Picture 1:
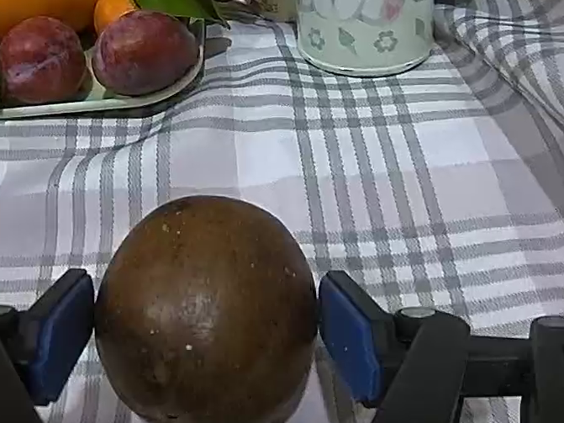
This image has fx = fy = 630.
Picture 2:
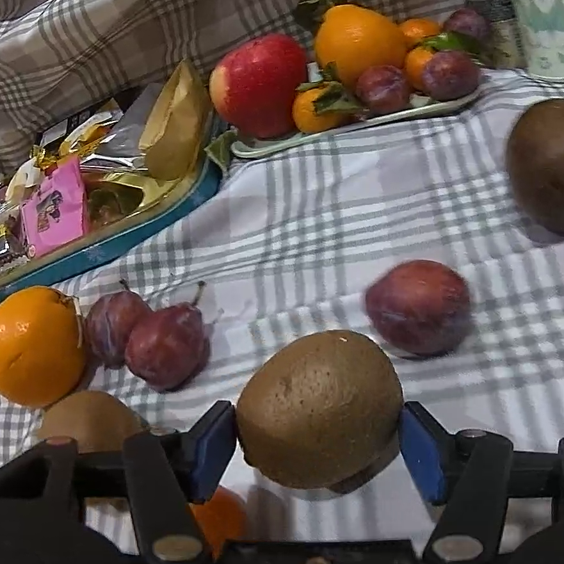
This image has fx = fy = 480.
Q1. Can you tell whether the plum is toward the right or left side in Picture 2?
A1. right

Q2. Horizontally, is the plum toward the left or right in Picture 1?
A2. left

